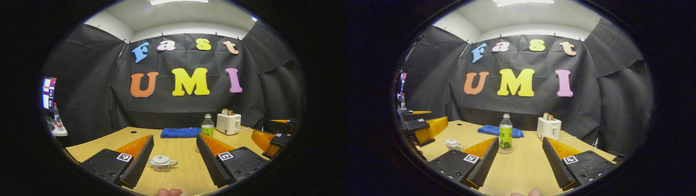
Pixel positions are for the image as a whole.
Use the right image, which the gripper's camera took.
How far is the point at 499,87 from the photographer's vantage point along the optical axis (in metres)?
0.829

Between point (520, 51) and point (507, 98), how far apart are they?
648mm

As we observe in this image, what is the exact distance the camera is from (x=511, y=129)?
37.9cm

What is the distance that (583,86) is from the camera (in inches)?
27.87

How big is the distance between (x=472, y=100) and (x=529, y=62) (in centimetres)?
77.8

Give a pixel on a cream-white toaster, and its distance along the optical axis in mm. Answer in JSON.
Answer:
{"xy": [548, 129], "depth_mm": 498}

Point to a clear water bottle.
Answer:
[505, 134]

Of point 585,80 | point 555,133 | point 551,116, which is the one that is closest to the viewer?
point 555,133

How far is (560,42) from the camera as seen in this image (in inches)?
32.67

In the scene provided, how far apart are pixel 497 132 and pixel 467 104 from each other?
1.850 feet

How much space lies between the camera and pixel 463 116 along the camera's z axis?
2.749 feet

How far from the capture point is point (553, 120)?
52.7cm

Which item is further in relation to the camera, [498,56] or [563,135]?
[498,56]

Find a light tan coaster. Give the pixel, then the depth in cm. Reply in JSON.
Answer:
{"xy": [505, 152], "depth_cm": 33.7}

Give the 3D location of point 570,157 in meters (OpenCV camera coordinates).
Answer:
(0.050, 0.069, 0.063)

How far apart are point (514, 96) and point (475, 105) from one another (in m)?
0.439

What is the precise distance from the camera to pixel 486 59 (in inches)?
36.26

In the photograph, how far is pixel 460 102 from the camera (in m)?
0.858

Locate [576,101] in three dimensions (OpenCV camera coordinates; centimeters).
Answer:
(51.7, 0.4, 71.3)
